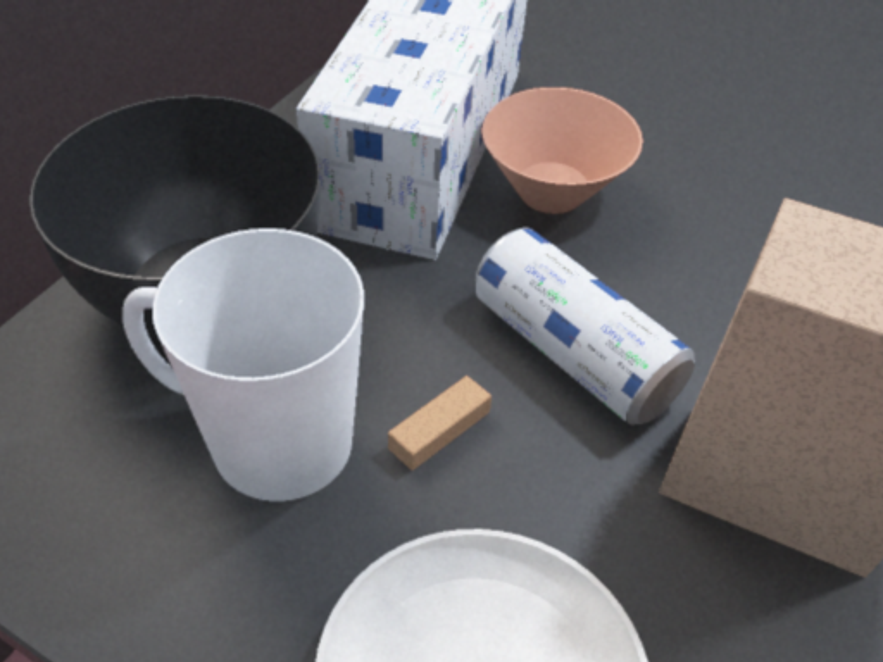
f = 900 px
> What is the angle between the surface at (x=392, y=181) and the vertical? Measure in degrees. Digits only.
0
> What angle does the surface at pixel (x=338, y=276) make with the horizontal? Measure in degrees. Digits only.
86
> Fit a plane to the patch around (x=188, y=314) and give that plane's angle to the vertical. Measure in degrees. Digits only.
5
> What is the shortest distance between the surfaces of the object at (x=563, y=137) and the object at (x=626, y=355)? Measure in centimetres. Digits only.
4.0
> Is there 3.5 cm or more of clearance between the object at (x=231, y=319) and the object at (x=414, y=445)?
Nope
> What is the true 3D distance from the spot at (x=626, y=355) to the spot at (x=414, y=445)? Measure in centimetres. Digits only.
12.5
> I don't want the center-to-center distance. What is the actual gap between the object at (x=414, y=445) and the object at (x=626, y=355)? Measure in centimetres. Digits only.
4.6
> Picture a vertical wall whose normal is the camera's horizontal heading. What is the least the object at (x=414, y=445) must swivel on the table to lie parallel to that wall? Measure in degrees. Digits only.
44
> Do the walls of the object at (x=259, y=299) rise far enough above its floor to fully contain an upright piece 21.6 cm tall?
Nope
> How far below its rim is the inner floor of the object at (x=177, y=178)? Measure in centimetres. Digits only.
8.5
